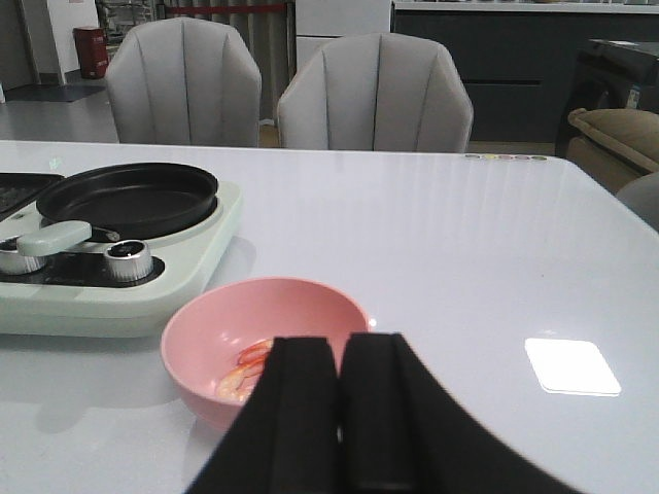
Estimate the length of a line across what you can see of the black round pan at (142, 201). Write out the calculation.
Physical size ≈ 15.6 cm
Opposite edges: (37, 206), (214, 197)
Size in the image = √((214 − 37)² + (206 − 197)²) = 177 px
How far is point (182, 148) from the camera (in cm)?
90.5
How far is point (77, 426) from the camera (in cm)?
33.3
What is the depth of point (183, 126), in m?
1.774
